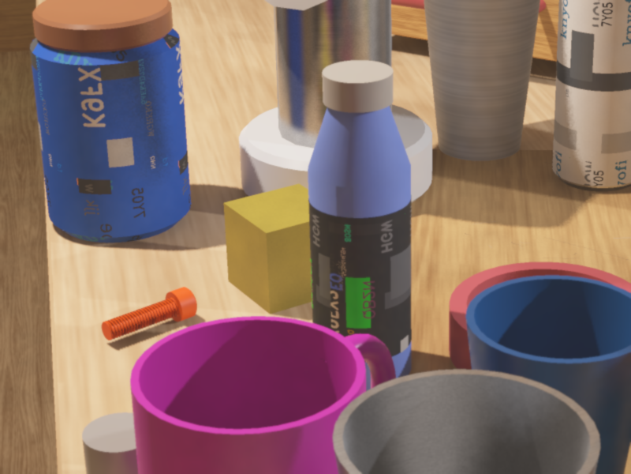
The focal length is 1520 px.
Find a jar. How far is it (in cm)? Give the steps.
Location: (110, 117)
Edge pixels: (39, 124), (184, 114)
Size in pixels = sqrt((184 - 39)^2 + (124 - 114)^2) = 145 px
Actual size ≈ 7.9 cm
Depth = focal length * actual size / size in pixels = 1520 * 7.9 / 145 = 82.8 cm
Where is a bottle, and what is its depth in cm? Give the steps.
Location: (361, 212)
Edge pixels: (309, 219), (410, 218)
Size in pixels = sqrt((410 - 309)^2 + (219 - 218)^2) = 101 px
Actual size ≈ 4.4 cm
Depth = focal length * actual size / size in pixels = 1520 * 4.4 / 101 = 66.2 cm
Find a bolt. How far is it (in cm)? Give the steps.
Location: (153, 314)
Edge pixels: (103, 332), (195, 299)
Size in pixels = sqrt((195 - 103)^2 + (332 - 299)^2) = 98 px
Actual size ≈ 4.9 cm
Depth = focal length * actual size / size in pixels = 1520 * 4.9 / 98 = 76.0 cm
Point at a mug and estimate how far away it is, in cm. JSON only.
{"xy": [248, 394], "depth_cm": 58.9}
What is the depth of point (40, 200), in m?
2.796
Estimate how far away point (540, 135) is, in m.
0.971
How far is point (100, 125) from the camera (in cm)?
80.6
